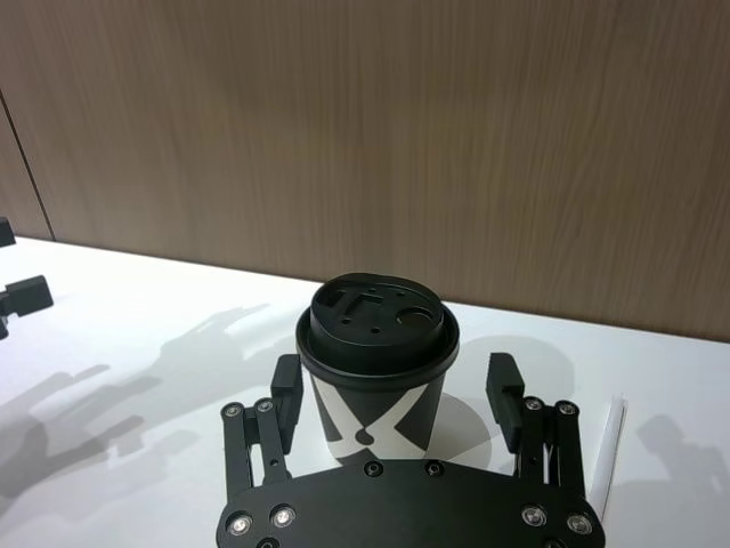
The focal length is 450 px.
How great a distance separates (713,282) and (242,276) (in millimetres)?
446

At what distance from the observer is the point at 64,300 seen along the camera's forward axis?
0.466 metres

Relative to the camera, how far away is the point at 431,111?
0.370 metres

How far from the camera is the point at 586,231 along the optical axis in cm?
37.6

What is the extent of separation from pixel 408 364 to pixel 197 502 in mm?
156

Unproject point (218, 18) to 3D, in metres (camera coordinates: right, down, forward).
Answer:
(-0.131, -0.224, 0.389)

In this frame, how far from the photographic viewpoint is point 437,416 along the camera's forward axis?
319mm

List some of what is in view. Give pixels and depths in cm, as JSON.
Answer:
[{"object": "thin white straw", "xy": [615, 449], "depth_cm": 28.8}, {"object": "cup", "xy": [376, 363], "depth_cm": 21.4}]

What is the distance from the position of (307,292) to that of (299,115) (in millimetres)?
175

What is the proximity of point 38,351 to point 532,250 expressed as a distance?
44.7cm

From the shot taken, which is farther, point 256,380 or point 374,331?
point 256,380

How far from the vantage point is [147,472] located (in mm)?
279

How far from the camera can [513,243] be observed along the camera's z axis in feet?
1.322

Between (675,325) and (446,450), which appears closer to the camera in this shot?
(446,450)

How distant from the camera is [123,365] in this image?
37.3 cm

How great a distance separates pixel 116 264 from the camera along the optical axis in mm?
542

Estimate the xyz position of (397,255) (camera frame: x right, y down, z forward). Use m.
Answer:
(0.030, -0.019, 0.447)

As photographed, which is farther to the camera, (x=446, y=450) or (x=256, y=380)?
(x=256, y=380)
